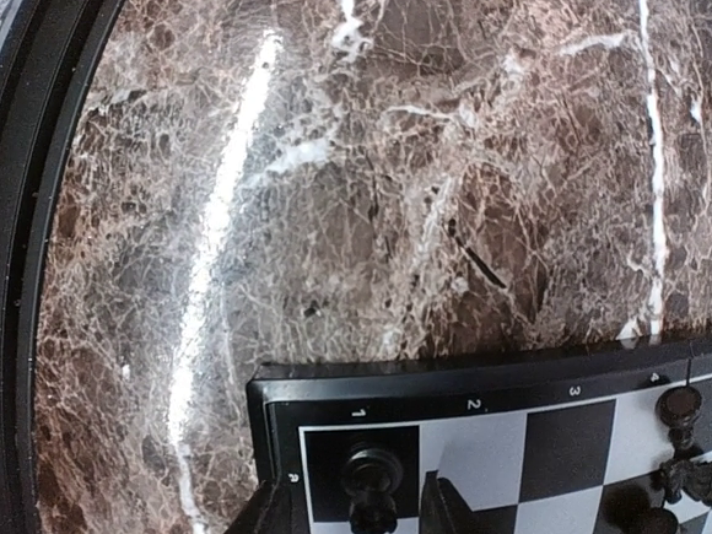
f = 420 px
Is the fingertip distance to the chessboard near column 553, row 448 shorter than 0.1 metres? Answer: yes
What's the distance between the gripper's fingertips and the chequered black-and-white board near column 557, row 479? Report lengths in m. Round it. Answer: 0.07
